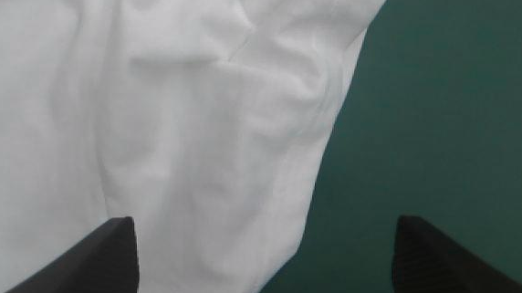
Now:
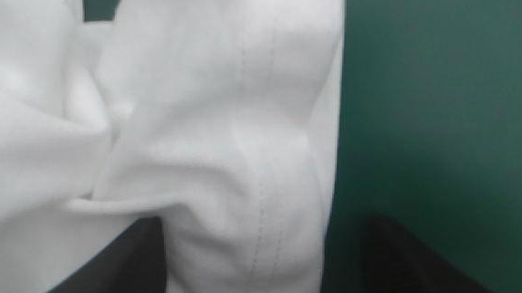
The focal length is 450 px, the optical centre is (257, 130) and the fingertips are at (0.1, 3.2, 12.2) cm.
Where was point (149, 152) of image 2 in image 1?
[273, 40]
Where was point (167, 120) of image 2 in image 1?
[288, 24]
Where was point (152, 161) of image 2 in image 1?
[274, 44]
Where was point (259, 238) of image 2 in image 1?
[319, 102]
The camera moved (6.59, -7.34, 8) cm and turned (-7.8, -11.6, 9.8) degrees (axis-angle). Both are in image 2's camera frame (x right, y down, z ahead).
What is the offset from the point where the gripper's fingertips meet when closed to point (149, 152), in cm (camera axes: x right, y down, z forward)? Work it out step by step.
Same point in image 1: (273, 40)
Lens distortion: small
Without the rotation = (273, 40) rotated by (7.8, 11.6, -9.8) degrees = (346, -39)
Parallax in x = 346 − 149 = 197 px
Pixels from centre = 346 − 257 = 89 px
Depth = (focal length × move right − pixels from centre × move ahead) ÷ parallax = (450 × 6.59 − 89 × 8) ÷ 197 = (2965.5 − 712) ÷ 197 = 2253.5 ÷ 197 = 11.4 cm
Right of the camera = (x − centre x) × depth ÷ focal length = (149 − 257) × 11.4 ÷ 450 = -2.7 cm
Down from the camera = (y − centre y) × depth ÷ focal length = (152 − 130) × 11.4 ÷ 450 = 0.6 cm
From the fingertips = (right, down, depth) − fingertips = (-2.7, 0.6, 11.4) − (0.1, 3.2, 12.2) = (-2.8, -2.6, -0.8) cm
Between the fingers? no
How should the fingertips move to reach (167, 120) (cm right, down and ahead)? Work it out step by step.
Same point in image 1: (288, 24)
Lens distortion: small
Without the rotation = (288, 24) rotated by (7.8, 11.6, -9.8) degrees = (360, -60)
Parallax in x = 360 − 167 = 193 px
Pixels from centre = 360 − 257 = 103 px
Depth = (focal length × move right − pixels from centre × move ahead) ÷ parallax = (450 × 6.59 − 103 × 8) ÷ 193 = (2965.5 − 824) ÷ 193 = 2141.5 ÷ 193 = 11.1 cm
Right of the camera = (x − centre x) × depth ÷ focal length = (167 − 257) × 11.1 ÷ 450 = -2.2 cm
Down from the camera = (y − centre y) × depth ÷ focal length = (120 − 130) × 11.1 ÷ 450 = -0.2 cm
From the fingertips = (right, down, depth) − fingertips = (-2.2, -0.2, 11.1) − (0.1, 3.2, 12.2) = (-2.3, -3.4, -1.1) cm
Between the fingers? no
